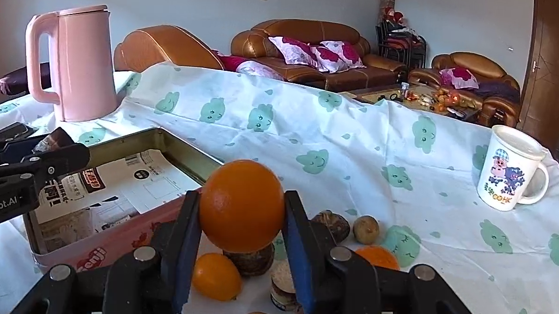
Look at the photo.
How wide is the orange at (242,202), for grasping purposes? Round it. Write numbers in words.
Three centimetres.
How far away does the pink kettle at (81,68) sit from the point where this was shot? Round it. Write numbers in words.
Forty-seven centimetres.
